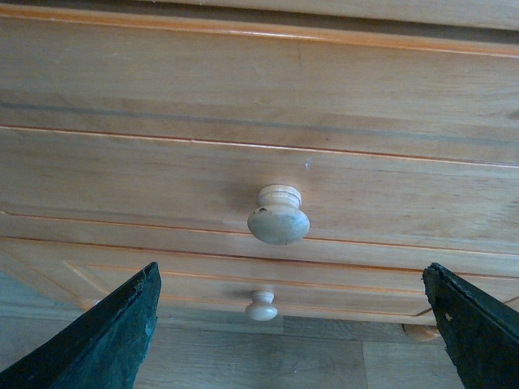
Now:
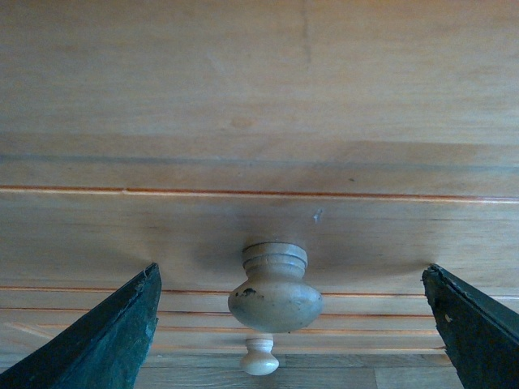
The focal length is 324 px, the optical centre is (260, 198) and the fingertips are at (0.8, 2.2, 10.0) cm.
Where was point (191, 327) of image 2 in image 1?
[210, 275]
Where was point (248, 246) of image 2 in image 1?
[262, 187]
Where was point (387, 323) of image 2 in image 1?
[366, 277]
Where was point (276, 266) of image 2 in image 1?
[280, 198]
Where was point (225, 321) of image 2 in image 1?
[237, 267]
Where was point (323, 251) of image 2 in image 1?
[311, 194]
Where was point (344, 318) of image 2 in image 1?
[330, 267]
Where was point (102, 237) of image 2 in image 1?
[169, 174]
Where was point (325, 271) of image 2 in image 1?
[313, 214]
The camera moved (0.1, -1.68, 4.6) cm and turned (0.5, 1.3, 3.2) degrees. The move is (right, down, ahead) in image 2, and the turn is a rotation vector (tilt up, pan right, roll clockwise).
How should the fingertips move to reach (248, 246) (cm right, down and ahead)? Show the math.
Match in image 1: (262, 187)
Lens distortion: small
With the camera's turn undone = (262, 187) rotated by (-0.5, -1.3, -3.2) degrees = (254, 190)
Shift in y = 190 − 246 = -56 px
Pixels from centre = 190 − 198 = -8 px
Depth = (focal length × move down − pixels from centre × move ahead) / shift = (324 × (-1.68) − (-8) × 4.6) / (-56) = (-544.32 − (-36.8)) / (-56) = -507.52 / (-56) = 9.1 cm
Right of the camera = (x − centre x) × depth / focal length = (248 − 260) × 9.1 / 324 = -0.3 cm
Down from the camera = (y − centre y) × depth / focal length = (246 − 198) × 9.1 / 324 = 1.3 cm
From the fingertips = (right, down, depth) − fingertips = (-0.3, 1.3, 9.1) − (0.8, 2.2, 10.0) = (-1.1, -0.9, -0.9) cm
Is that point where the fingertips would close? maybe
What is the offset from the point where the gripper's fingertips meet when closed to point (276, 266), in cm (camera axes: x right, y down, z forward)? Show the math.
Match in image 1: (280, 198)
Lens distortion: small
With the camera's turn undone = (280, 198) rotated by (-0.5, -1.3, -3.2) degrees = (273, 200)
Shift in y = 200 − 266 = -66 px
Pixels from centre = 200 − 198 = 2 px
Depth = (focal length × move down − pixels from centre × move ahead) / shift = (324 × (-1.68) − 2 × 4.6) / (-66) = (-544.32 − 9.2) / (-66) = -553.52 / (-66) = 8.4 cm
Right of the camera = (x − centre x) × depth / focal length = (276 − 260) × 8.4 / 324 = 0.4 cm
Down from the camera = (y − centre y) × depth / focal length = (266 − 198) × 8.4 / 324 = 1.8 cm
From the fingertips = (right, down, depth) − fingertips = (0.4, 1.8, 8.4) − (0.8, 2.2, 10.0) = (-0.4, -0.4, -1.6) cm
Is that point where the fingertips would close? maybe
